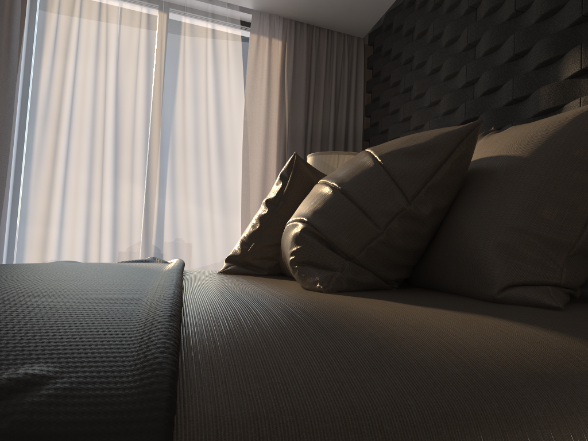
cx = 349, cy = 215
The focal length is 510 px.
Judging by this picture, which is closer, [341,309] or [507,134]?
[341,309]

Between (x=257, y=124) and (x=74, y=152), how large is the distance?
125 centimetres

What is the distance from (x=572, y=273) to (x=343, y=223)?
487 millimetres

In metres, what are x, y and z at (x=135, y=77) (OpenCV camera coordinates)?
(-1.47, -0.95, 3.46)

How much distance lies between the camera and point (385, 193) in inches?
45.3

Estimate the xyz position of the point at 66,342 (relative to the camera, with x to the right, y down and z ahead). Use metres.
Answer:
(-0.28, 0.13, 0.50)

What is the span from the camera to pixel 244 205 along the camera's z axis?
3.78m

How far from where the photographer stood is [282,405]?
1.58 feet

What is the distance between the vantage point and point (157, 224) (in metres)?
3.47

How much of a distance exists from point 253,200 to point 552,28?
7.98ft

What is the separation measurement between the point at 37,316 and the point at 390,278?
2.53ft

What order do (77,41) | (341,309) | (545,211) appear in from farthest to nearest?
1. (77,41)
2. (545,211)
3. (341,309)

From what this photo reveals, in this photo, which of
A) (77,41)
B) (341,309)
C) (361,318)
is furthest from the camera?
(77,41)

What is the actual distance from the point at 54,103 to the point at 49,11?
0.61m

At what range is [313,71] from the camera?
13.2ft

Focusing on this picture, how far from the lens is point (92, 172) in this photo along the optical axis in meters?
3.31

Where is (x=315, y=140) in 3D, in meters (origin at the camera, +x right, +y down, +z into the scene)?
(-0.27, -0.60, 4.04)

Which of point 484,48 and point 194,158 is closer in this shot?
point 484,48

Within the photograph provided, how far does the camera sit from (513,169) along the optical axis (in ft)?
3.56

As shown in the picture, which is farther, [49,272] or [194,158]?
[194,158]

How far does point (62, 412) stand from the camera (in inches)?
15.8

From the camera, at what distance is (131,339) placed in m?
0.52

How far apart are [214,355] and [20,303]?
0.27 meters
